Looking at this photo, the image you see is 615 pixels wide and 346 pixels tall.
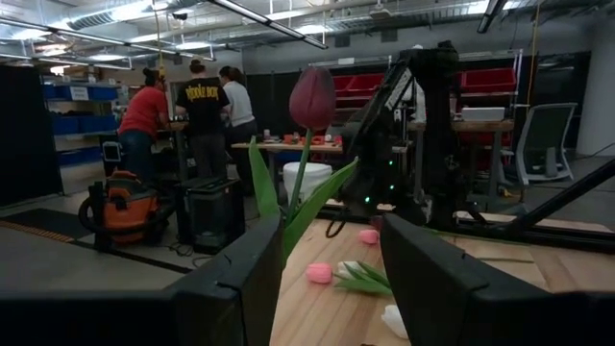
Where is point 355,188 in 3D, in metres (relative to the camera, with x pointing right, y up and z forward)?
(0.078, -0.022, 0.536)

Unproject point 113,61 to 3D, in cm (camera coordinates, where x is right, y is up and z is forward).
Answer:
(-322.8, 189.5, 508.9)

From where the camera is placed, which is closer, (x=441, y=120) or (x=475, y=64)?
(x=441, y=120)

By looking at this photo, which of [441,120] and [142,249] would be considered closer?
[441,120]

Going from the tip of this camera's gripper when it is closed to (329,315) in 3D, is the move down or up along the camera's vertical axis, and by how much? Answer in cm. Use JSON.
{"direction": "down", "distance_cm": 18.3}

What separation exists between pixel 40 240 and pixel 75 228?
27.2cm

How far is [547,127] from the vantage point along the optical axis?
105.13 inches

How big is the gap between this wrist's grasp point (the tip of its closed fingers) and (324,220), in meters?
0.731

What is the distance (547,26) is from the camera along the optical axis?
4.353 m

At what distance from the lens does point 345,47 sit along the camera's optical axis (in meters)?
4.993

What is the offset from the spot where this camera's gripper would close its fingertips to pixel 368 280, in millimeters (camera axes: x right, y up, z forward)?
(88, -154, 406)

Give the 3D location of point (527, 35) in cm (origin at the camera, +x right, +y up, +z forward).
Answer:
(311.2, 201.2, 440.3)

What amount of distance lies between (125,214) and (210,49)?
3526 millimetres

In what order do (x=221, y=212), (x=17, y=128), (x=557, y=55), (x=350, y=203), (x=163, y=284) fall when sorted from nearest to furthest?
(x=350, y=203)
(x=163, y=284)
(x=221, y=212)
(x=17, y=128)
(x=557, y=55)

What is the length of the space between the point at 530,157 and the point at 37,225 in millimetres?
4765

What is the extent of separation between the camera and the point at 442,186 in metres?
0.681

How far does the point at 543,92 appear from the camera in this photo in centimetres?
444.1

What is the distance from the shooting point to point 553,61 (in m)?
4.387

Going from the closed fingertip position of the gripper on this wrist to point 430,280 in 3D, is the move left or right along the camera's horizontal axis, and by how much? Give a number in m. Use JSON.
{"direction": "right", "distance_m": 0.019}

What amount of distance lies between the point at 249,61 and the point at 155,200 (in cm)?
334.4

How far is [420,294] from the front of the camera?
79 mm

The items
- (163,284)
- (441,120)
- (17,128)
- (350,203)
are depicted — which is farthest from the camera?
(17,128)

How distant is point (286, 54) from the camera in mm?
5092

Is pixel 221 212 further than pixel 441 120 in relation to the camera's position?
Yes

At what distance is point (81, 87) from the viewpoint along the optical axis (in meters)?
4.568

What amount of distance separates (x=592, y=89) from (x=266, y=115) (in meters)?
4.546

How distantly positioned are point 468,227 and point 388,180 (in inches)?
11.01
